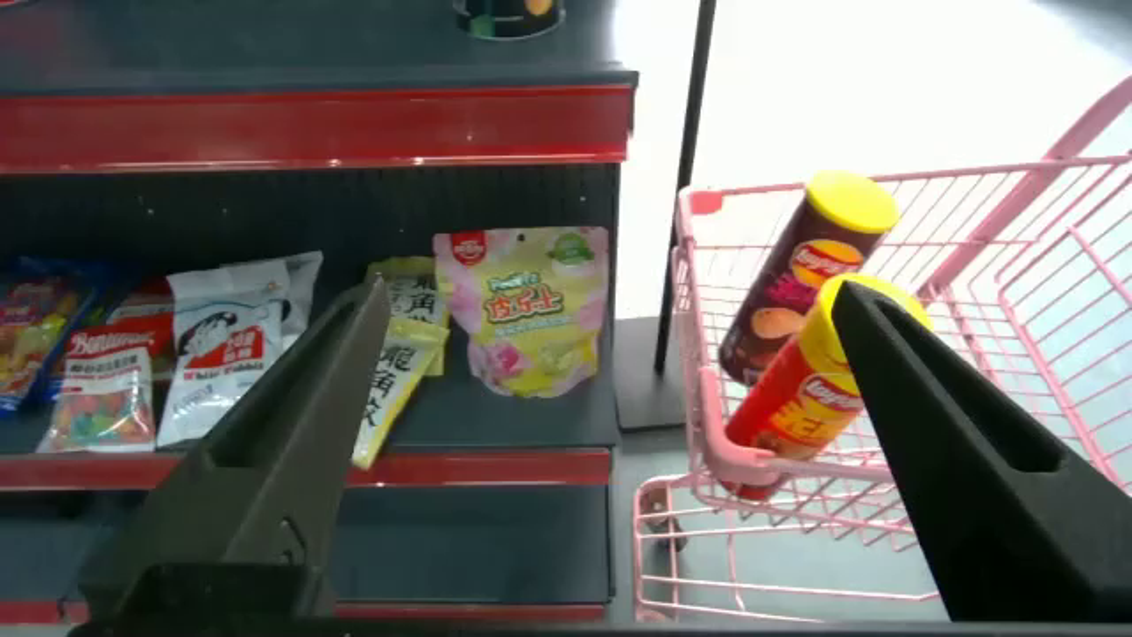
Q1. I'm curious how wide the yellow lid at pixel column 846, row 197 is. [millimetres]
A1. About 64 mm.

